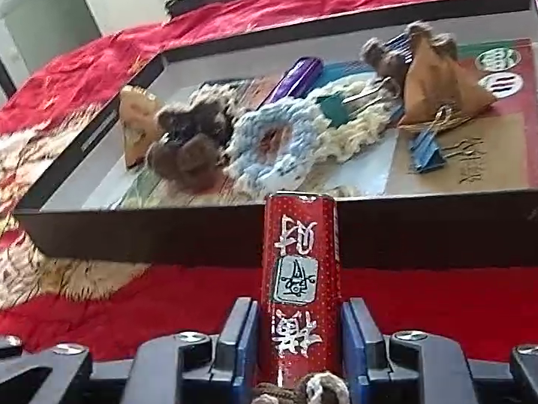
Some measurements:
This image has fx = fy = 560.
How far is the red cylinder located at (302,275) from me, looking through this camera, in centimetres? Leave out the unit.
14.3
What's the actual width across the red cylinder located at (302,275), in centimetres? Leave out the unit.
2.0
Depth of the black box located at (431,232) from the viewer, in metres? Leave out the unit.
0.223
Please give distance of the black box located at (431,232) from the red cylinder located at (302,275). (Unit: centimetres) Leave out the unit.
9.6
